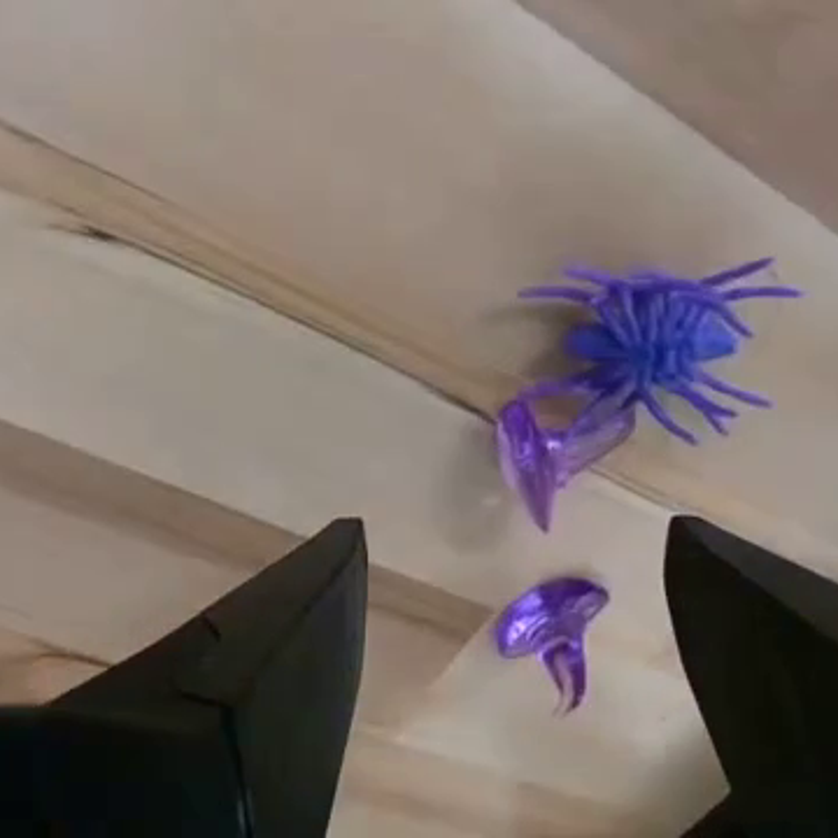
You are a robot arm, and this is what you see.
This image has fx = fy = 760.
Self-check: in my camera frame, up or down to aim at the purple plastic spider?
up

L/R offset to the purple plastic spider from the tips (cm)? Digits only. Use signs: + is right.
2

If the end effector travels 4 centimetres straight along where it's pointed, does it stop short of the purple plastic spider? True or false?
False

